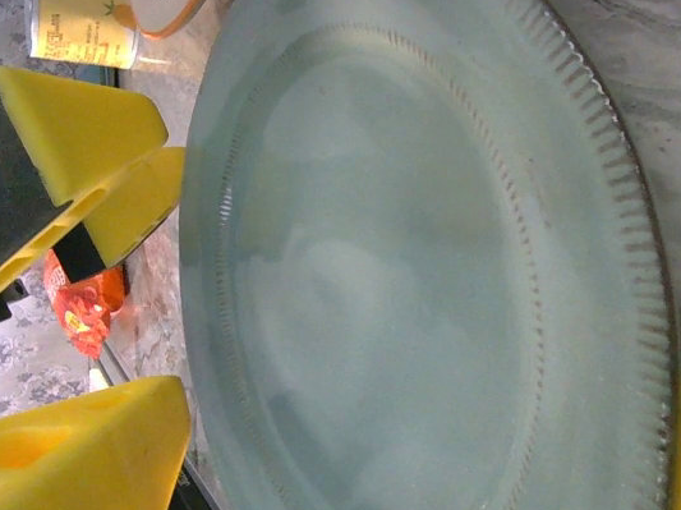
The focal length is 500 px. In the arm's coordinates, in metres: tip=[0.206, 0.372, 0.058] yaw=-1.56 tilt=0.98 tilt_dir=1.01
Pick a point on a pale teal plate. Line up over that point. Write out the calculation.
Pale teal plate: pixel (428, 320)
Going straight down, the gripper lands at: (529, 359)
Offset right in the picture ≈ -0.032 m
Offset up in the picture ≈ 0.005 m
Picture right, in the arm's axes = (cos(yaw), sin(yaw)) = (cos(-1.56), sin(-1.56)) = (0.011, -1.000)
Picture up, in the arm's axes = (-sin(yaw), cos(yaw)) = (1.000, 0.011)
Move = offset right × picture right + offset up × picture up = -0.032 × (0.011, -1.000) + 0.005 × (1.000, 0.011) = (0.005, 0.032) m
Goal = tip + move = (0.206, 0.372) + (0.005, 0.032) = (0.211, 0.404) m
Length of the move = √(0.005² + 0.032²) = 0.032 m
Lined up before moving (within 0.02 m)? 0.032 ≥ 0.02, so no
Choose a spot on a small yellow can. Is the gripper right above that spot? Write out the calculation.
Small yellow can: pixel (79, 10)
Going straight down, the gripper lands at: (529, 359)
Offset right in the picture ≈ -0.318 m
Offset up in the picture ≈ 0.179 m
Picture right, in the arm's axes = (cos(yaw), sin(yaw)) = (cos(-1.56), sin(-1.56)) = (0.011, -1.000)
Picture up, in the arm's axes = (-sin(yaw), cos(yaw)) = (1.000, 0.011)
Move = offset right × picture right + offset up × picture up = -0.318 × (0.011, -1.000) + 0.179 × (1.000, 0.011) = (0.176, 0.320) m
Goal = tip + move = (0.206, 0.372) + (0.176, 0.320) = (0.382, 0.692) m
Length of the move = √(0.176² + 0.320²) = 0.365 m
Lined up (within 0.02 m)? 0.365 ≥ 0.02, so no
